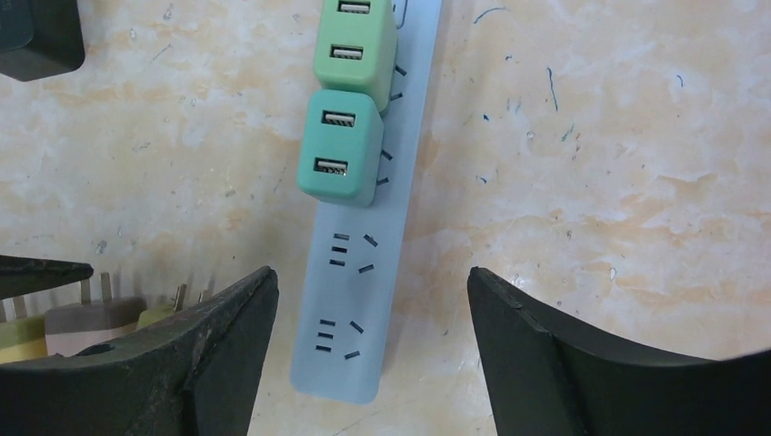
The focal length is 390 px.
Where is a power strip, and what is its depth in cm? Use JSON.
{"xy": [355, 253], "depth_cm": 18.9}
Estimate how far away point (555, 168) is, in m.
0.210
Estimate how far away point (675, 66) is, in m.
0.207
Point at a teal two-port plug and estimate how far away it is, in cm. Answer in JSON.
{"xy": [338, 163], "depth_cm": 14.6}
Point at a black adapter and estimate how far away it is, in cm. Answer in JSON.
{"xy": [41, 35], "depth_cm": 20.9}
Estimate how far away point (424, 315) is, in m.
0.213
